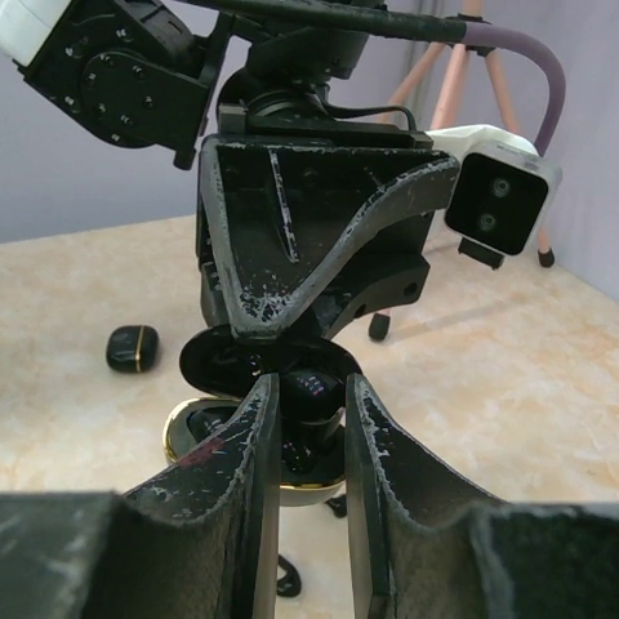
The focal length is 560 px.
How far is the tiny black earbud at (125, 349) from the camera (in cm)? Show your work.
True span ≈ 4.2 cm
Endpoints: (107, 349), (157, 349)
Span in the image = 157 - 107 = 50 px
Distance = focal length · true span / span in the image = 560 · 4.2 / 50 = 47.0 cm
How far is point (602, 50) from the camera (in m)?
0.648
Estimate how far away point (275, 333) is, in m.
0.154
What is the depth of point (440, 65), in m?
0.854
